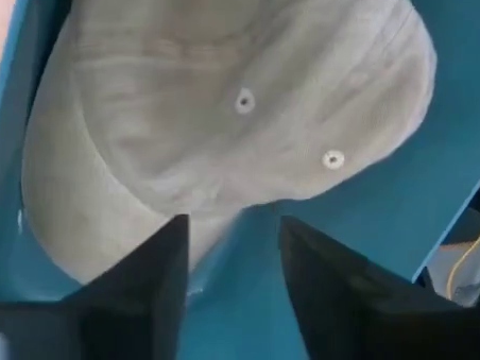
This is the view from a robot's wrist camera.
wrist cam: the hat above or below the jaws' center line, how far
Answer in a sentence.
Seen from the wrist camera, the hat sits off the gripper axis vertically, at 3.9 centimetres up.
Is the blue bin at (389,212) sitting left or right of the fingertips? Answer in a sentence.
Compared with the jaws, the blue bin is off to the right.
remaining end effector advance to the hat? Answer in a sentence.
Measured along the approach axis, the fingertips are short of the hat by 3.4 centimetres.
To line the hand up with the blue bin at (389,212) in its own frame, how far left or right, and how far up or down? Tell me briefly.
Move the gripper 8.2 centimetres right and 2.6 centimetres down.
